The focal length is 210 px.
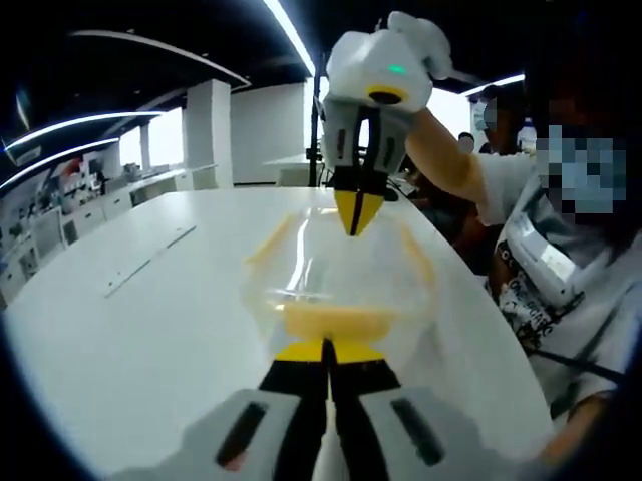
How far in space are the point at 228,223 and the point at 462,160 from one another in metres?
0.50

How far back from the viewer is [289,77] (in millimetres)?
3628

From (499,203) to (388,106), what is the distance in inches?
11.56

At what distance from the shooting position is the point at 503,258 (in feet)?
0.85

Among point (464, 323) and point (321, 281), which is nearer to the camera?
point (464, 323)

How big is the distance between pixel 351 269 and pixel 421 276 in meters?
0.10

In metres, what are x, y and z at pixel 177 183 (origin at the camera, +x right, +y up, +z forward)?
(-1.954, 0.734, 2.229)

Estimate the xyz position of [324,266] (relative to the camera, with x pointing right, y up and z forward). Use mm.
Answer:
(-1, -36, 284)

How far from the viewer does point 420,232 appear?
41.4cm

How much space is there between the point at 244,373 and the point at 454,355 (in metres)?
0.19

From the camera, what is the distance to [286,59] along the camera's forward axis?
111.47 inches

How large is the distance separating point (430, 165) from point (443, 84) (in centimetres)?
478.6

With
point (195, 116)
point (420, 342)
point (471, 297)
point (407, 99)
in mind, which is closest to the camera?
point (407, 99)

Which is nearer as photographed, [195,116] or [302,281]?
[302,281]

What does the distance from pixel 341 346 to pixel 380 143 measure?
162mm

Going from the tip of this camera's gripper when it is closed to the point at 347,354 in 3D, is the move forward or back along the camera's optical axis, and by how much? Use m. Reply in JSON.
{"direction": "back", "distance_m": 0.037}

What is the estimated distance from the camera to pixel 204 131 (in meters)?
3.24

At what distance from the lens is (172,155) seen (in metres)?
4.06

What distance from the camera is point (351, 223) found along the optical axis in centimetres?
20.1

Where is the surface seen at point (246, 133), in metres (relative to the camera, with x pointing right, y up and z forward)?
(-1.798, 2.417, 4.172)

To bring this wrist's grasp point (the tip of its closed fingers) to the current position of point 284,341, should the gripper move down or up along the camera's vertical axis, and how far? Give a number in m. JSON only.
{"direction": "down", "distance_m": 0.045}

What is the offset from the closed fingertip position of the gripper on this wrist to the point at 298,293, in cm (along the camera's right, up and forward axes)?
(-2.8, -1.2, 11.4)

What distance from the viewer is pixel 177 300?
21.6 centimetres

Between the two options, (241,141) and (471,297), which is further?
(241,141)

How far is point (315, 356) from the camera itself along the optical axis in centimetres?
8.6

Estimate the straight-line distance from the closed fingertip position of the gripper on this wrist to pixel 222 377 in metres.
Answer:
0.11

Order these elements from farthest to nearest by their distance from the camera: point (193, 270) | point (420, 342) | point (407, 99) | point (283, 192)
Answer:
point (283, 192) > point (193, 270) > point (420, 342) > point (407, 99)
